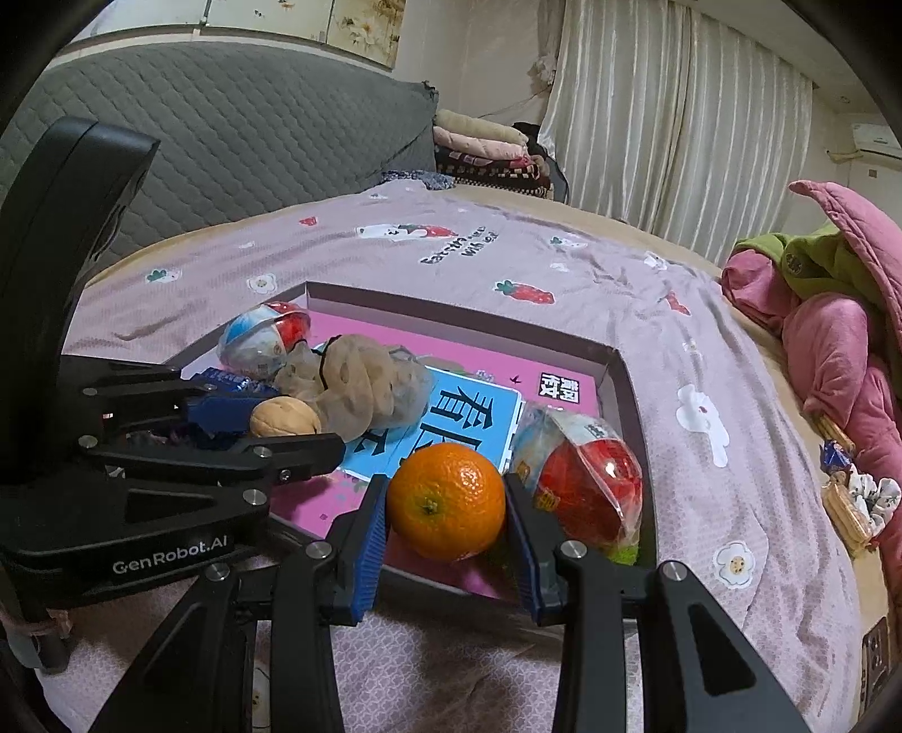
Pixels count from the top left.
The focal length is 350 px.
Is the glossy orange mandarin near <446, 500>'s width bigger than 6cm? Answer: No.
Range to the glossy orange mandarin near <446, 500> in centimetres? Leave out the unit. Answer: 9.6
